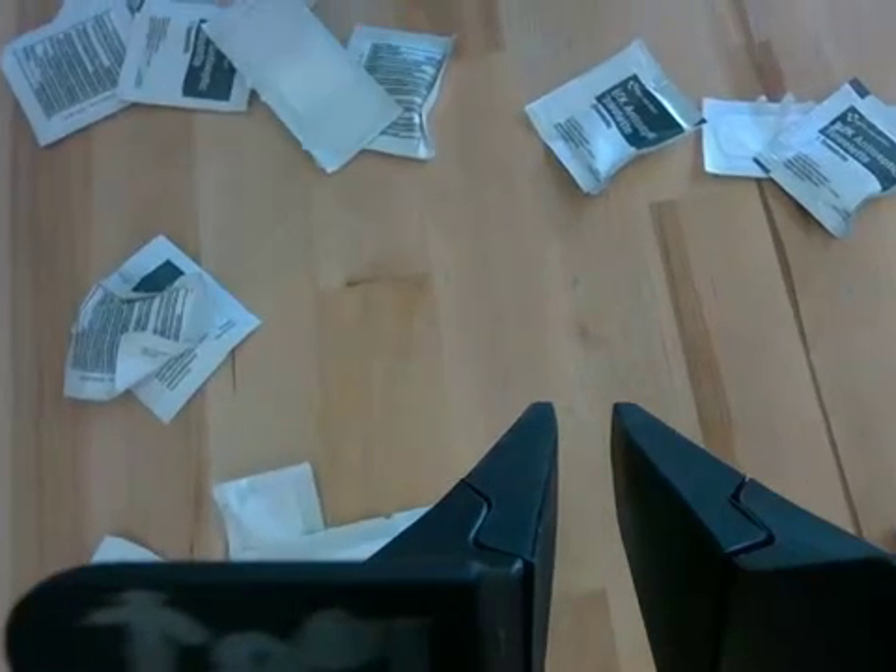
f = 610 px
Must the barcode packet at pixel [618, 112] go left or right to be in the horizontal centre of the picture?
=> left
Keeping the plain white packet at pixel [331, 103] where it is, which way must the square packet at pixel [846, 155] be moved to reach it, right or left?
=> left
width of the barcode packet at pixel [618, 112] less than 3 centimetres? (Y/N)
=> N.
